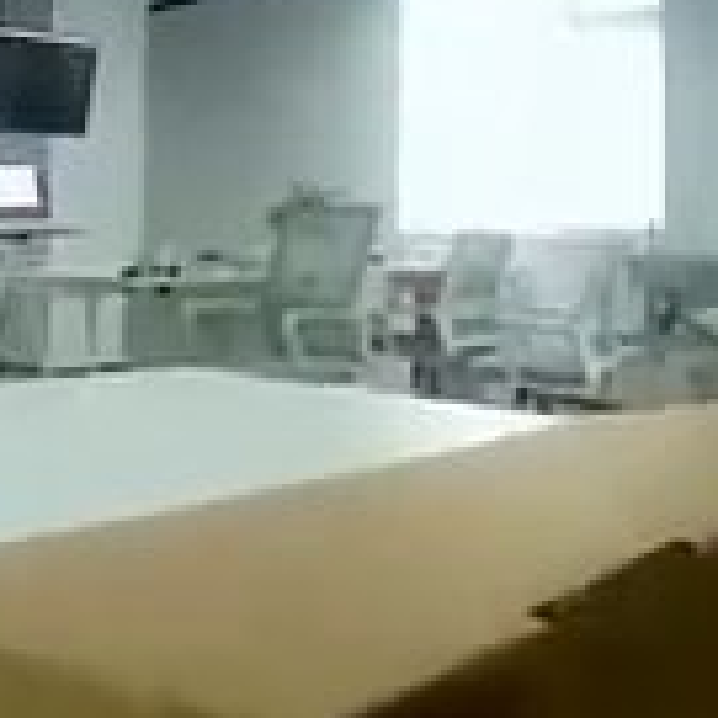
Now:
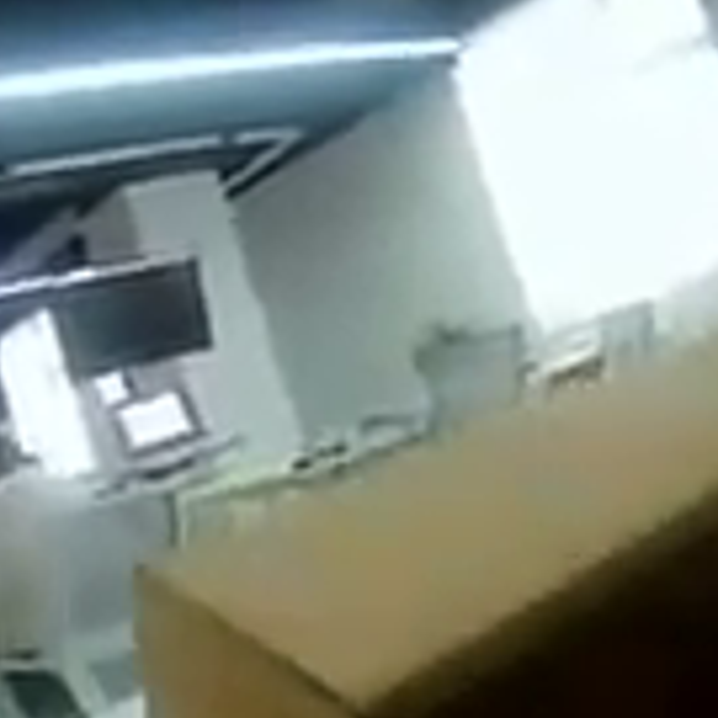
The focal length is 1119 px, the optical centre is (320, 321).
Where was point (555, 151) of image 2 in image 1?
[472, 68]
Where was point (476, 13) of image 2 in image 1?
out of view
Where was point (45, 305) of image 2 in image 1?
out of view
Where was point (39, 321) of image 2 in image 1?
out of view
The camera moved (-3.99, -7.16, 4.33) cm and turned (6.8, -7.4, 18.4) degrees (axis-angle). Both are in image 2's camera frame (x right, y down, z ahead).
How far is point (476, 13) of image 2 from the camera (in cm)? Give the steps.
Match in image 1: out of view, so can't triangulate
Estimated depth ≈ 526.6 cm
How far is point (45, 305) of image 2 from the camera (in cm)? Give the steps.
Match in image 1: out of view, so can't triangulate
Estimated depth ≈ 369.0 cm
